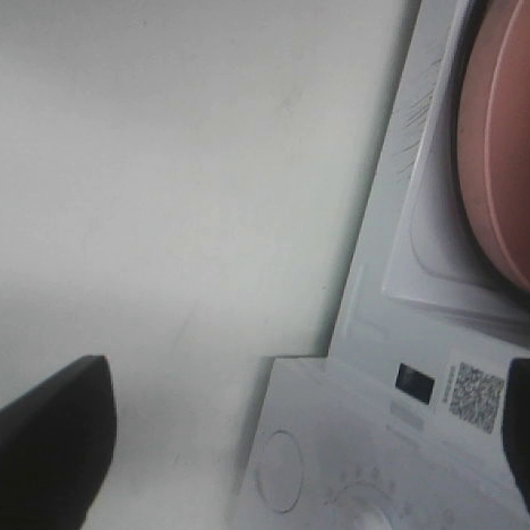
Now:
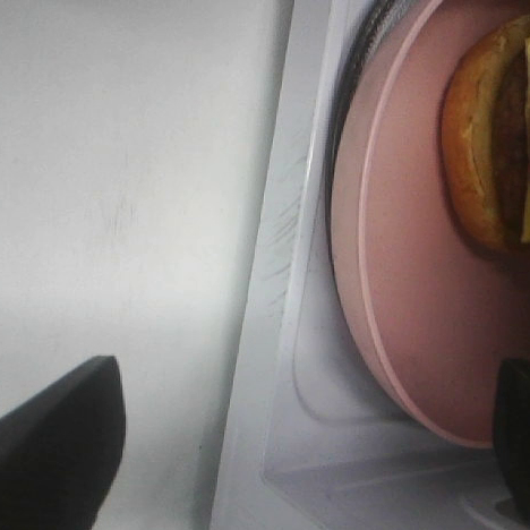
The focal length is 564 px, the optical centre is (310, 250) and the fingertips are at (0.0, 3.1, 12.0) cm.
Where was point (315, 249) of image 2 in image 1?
[437, 135]
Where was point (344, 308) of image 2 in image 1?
[461, 179]
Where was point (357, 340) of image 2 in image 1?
[468, 207]
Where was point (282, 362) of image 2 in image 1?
[404, 216]
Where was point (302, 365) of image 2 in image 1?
[417, 225]
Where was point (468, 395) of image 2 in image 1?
out of view
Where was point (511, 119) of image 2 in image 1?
out of view
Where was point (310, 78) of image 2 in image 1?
out of view
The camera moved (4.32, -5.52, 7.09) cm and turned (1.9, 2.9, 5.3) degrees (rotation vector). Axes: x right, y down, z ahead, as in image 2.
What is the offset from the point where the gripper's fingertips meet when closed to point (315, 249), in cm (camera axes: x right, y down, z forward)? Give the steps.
Match in image 1: (437, 135)
Lens distortion: small
Without the rotation = (437, 135) rotated by (-1.9, -2.9, -5.3) degrees = (397, 146)
Disparity in y = 146 - 249 = -103 px
Pixels from centre = 146 - 250 = -104 px
Depth = (focal length * move down - pixels from centre * move ahead) / disparity = (564 * (-5.52) - (-104) * 7.09) / (-103) = (-3113.28 - (-737.36)) / (-103) = -2375.92 / (-103) = 23.1 cm
Right of the camera = (x - centre x) * depth / focal length = (315 - 310) * 23.1 / 564 = 0.2 cm
Down from the camera = (y - centre y) * depth / focal length = (249 - 250) * 23.1 / 564 = 0.0 cm
From the fingertips = (right, down, depth) - fingertips = (0.2, 0.0, 23.1) - (0.0, 3.1, 12.0) = (0.2, -3.1, 11.1) cm
If I closed now, would that point be between the fingertips? no
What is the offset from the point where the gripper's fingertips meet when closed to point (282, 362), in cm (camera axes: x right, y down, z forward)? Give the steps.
Match in image 1: (404, 216)
Lens distortion: small
Without the rotation = (404, 216) rotated by (-1.9, -2.9, -5.3) degrees = (372, 228)
Disparity in y = 228 - 362 = -134 px
Pixels from centre = 228 - 250 = -22 px
Depth = (focal length * move down - pixels from centre * move ahead) / disparity = (564 * (-5.52) - (-22) * 7.09) / (-134) = (-3113.28 - (-155.98)) / (-134) = -2957.3 / (-134) = 22.1 cm
Right of the camera = (x - centre x) * depth / focal length = (282 - 310) * 22.1 / 564 = -1.1 cm
Down from the camera = (y - centre y) * depth / focal length = (362 - 250) * 22.1 / 564 = 4.4 cm
From the fingertips = (right, down, depth) - fingertips = (-1.1, 4.4, 22.1) - (0.0, 3.1, 12.0) = (-1.1, 1.3, 10.1) cm
If I closed now, would that point be between the fingertips? no
